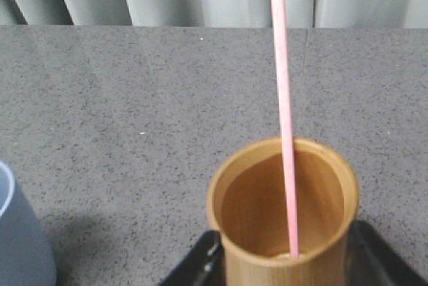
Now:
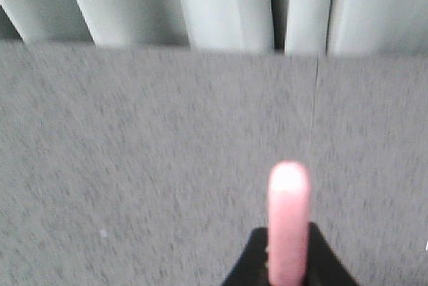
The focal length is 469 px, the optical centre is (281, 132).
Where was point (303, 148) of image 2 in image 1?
[295, 84]
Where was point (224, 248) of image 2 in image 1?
[235, 143]
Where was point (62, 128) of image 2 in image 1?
[109, 75]
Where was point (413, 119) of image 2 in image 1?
[379, 64]
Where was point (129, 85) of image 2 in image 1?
[160, 48]
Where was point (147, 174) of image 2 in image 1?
[176, 101]
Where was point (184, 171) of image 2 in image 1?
[204, 99]
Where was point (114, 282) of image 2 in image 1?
[152, 164]
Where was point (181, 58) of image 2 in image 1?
[200, 31]
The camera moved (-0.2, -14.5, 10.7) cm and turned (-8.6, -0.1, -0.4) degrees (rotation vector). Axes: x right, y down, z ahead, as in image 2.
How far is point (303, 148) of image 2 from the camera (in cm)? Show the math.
Match in image 1: (295, 84)
Lens distortion: small
Corrected for the turn = (295, 84) rotated by (8.6, 0.1, 0.4) degrees = (297, 11)
Parallax in y = 11 - 148 = -137 px
Pixels from centre = 11 - 132 = -121 px
Depth = (focal length * move down - pixels from centre * move ahead) / parallax = (469 * (-14.5) - (-121) * 10.7) / (-137) = (-6800.5 - (-1294.7)) / (-137) = -5505.8 / (-137) = 40.2 cm
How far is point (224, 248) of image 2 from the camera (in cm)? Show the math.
Match in image 1: (235, 143)
Lens distortion: small
Corrected for the turn = (235, 143) rotated by (8.6, 0.1, 0.4) degrees = (236, 72)
Parallax in y = 72 - 248 = -176 px
Pixels from centre = 72 - 132 = -60 px
Depth = (focal length * move down - pixels from centre * move ahead) / parallax = (469 * (-14.5) - (-60) * 10.7) / (-176) = (-6800.5 - (-642)) / (-176) = -6158.5 / (-176) = 35.0 cm
